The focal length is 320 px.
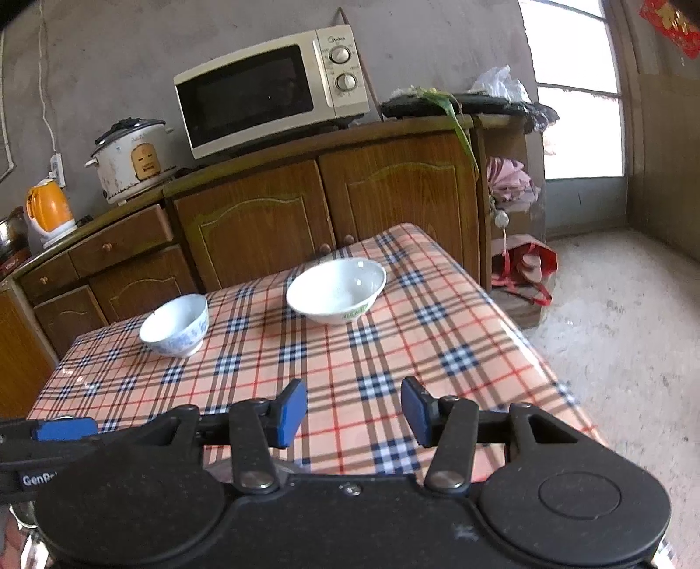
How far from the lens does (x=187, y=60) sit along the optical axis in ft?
2.770

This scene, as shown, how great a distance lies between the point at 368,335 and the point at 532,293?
2.626 ft

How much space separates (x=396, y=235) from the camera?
0.692 metres

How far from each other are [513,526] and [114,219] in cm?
94.8

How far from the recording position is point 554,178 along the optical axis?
138.1 centimetres

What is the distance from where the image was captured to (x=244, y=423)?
8.0cm

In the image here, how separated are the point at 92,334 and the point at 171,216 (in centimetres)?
36.7

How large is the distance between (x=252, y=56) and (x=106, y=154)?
1.743ft

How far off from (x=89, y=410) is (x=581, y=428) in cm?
68.7

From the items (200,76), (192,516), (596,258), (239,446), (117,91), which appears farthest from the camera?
(596,258)

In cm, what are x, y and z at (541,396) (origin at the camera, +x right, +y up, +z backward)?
(19.5, -9.1, -28.4)

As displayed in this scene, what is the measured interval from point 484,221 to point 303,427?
0.724 metres

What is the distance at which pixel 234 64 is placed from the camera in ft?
1.942

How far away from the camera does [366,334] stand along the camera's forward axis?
0.448 meters

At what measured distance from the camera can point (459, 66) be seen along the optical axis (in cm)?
95.5

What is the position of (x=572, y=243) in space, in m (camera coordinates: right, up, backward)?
(1.175, 0.339, -1.418)

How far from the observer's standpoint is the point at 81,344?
603 millimetres

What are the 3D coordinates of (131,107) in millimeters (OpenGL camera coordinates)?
(-871, 793, -896)

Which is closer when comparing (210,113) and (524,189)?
(210,113)

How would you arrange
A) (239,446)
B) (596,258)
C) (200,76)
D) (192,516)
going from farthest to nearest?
(596,258)
(200,76)
(239,446)
(192,516)

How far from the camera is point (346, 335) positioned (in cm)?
45.6

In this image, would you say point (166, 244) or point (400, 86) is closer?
point (166, 244)

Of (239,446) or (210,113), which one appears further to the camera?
(210,113)
